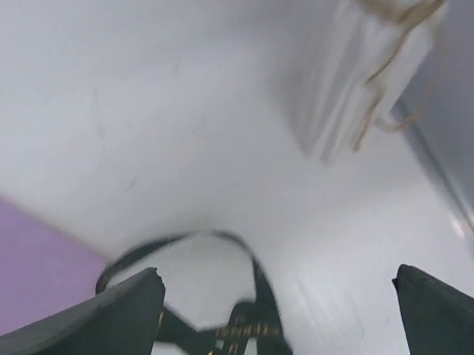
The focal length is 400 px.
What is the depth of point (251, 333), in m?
0.370
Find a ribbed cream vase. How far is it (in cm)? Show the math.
Location: (364, 69)
Opposite edges: (315, 30), (412, 76)
Size in the image = √((412 − 315)² + (76 − 30)²) = 107 px
True size ≈ 7.5 cm
Depth = focal length × true size ÷ size in the image = 400 × 7.5 ÷ 107 = 28.0 cm
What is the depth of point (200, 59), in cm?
44.4
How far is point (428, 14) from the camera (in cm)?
22.0
